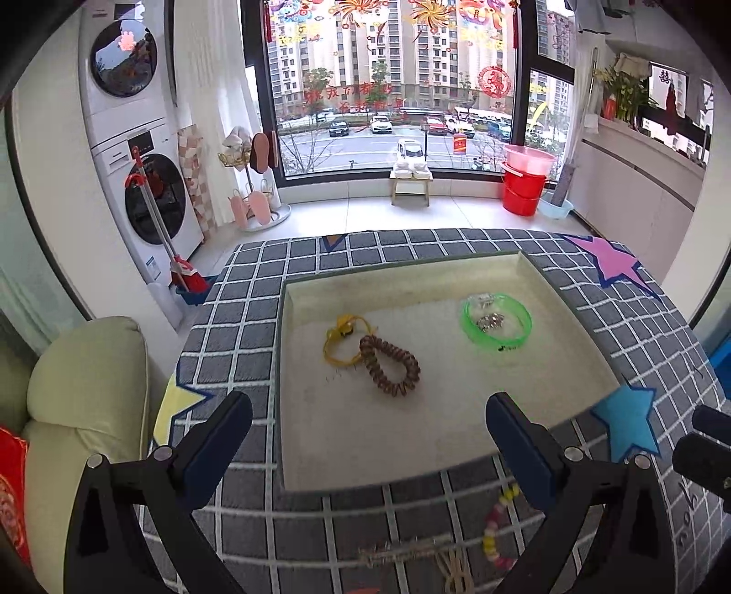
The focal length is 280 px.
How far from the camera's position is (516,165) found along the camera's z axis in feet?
4.80

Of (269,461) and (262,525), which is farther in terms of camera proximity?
(269,461)

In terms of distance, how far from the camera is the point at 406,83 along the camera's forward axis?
1.39 m

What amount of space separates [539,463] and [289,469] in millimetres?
153

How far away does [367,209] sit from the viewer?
1732 millimetres

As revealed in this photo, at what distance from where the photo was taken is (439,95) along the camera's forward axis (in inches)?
56.54

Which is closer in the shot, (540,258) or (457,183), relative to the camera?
(540,258)

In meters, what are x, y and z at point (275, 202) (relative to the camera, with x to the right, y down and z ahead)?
(-0.638, -0.753, 1.757)

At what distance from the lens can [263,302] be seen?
0.32 metres

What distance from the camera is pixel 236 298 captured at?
1.055 feet

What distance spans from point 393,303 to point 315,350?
0.10 meters

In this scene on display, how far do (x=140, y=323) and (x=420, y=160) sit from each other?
73.72 inches

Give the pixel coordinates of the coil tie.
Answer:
(389, 365)

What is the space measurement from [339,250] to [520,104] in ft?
6.58

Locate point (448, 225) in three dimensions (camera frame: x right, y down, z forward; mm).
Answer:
(468, -506, 1550)

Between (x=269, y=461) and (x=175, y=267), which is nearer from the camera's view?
(x=269, y=461)

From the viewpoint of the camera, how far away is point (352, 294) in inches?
11.85

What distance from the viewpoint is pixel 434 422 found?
0.20 meters
